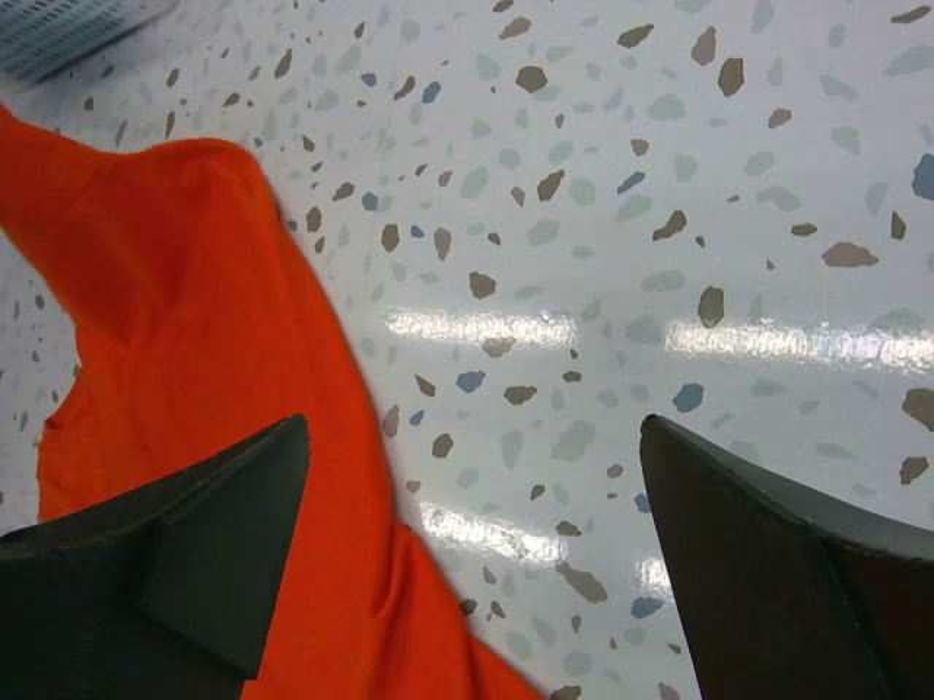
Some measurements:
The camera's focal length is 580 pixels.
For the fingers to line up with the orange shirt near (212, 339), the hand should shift 198 mm left.
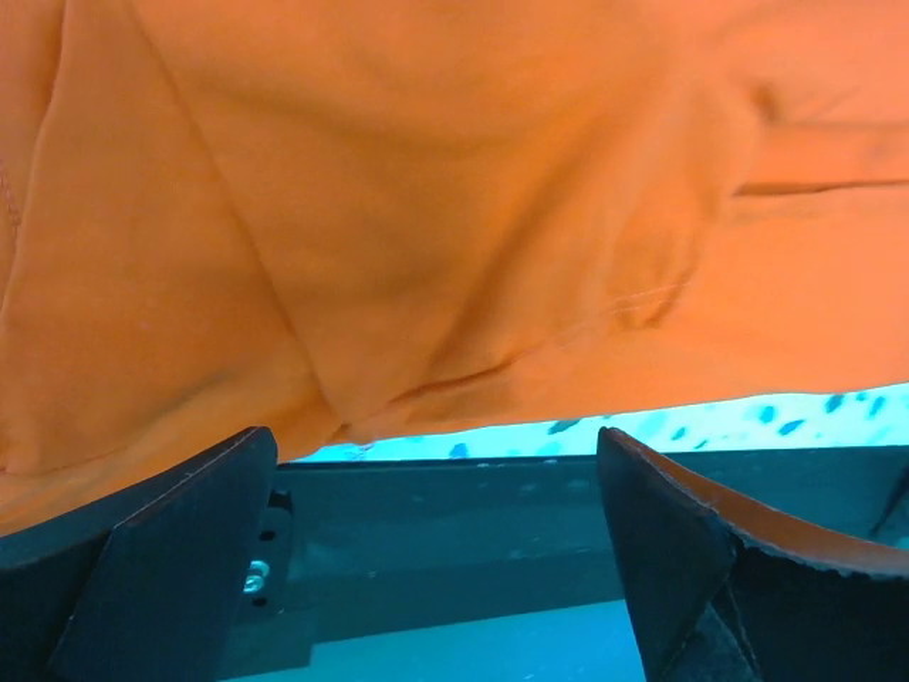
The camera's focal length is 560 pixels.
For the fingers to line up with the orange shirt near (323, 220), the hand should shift 35 mm left.
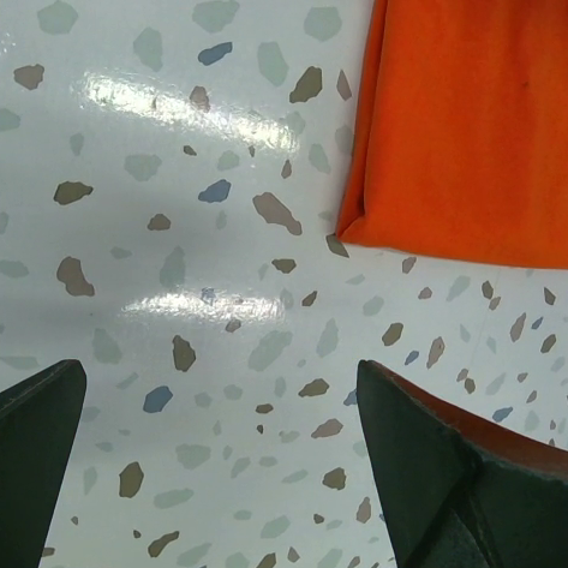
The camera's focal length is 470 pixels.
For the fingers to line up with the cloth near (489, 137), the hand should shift 138 mm right.
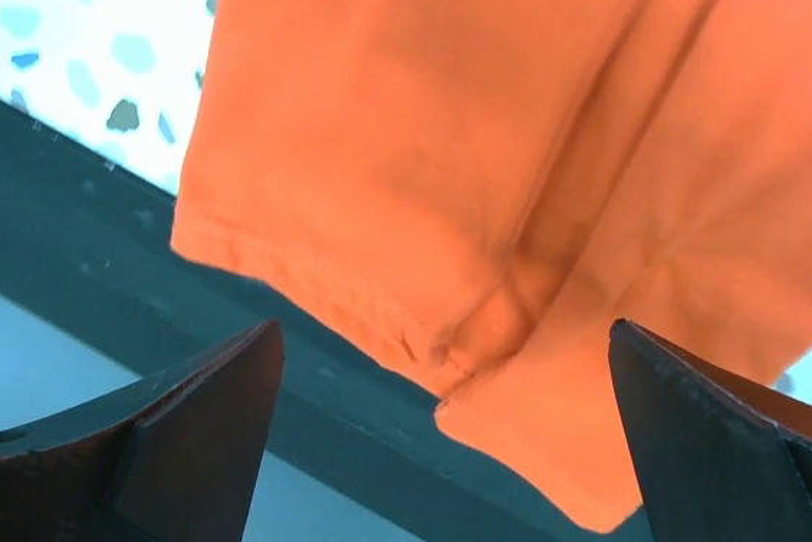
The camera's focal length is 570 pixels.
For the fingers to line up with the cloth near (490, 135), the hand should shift 13 mm right.
